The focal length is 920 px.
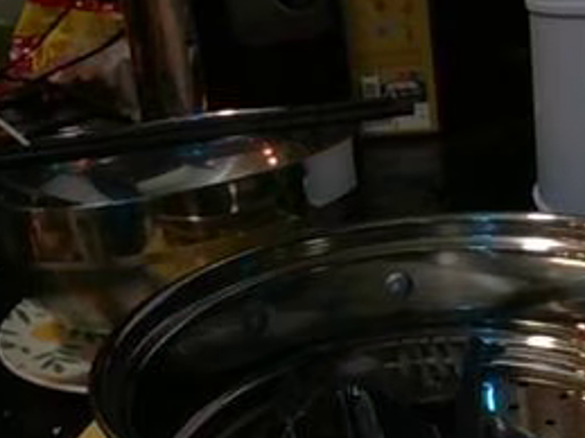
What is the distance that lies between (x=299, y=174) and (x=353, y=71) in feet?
1.245

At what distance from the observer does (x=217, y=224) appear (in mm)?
343

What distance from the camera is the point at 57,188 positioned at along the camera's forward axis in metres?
0.418

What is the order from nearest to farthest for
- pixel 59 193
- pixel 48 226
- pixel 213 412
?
pixel 213 412 < pixel 48 226 < pixel 59 193

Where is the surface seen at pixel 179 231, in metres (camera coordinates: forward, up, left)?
(0.340, -0.005, 0.042)

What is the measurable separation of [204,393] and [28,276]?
12.1cm

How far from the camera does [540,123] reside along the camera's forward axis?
0.458 m

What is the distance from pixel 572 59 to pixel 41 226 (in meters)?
0.237

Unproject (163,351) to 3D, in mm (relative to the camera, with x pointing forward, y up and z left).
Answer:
(271, -40, 39)

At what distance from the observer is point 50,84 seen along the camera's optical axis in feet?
2.789

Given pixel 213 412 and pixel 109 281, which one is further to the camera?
pixel 109 281

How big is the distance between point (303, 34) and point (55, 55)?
0.316 m

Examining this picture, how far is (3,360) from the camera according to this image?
1.350ft

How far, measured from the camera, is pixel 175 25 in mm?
655

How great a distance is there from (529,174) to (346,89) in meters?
0.205

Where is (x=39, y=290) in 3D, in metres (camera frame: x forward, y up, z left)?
(0.368, -0.029, 0.103)

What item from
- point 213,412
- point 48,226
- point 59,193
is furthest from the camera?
point 59,193

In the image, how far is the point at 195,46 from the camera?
2.157 feet

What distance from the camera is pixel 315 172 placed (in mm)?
363

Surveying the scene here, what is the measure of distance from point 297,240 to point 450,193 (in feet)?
0.890

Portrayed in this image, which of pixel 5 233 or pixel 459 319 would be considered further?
pixel 5 233

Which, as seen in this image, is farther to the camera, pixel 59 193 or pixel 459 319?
pixel 59 193

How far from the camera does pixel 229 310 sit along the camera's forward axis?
11.50 inches
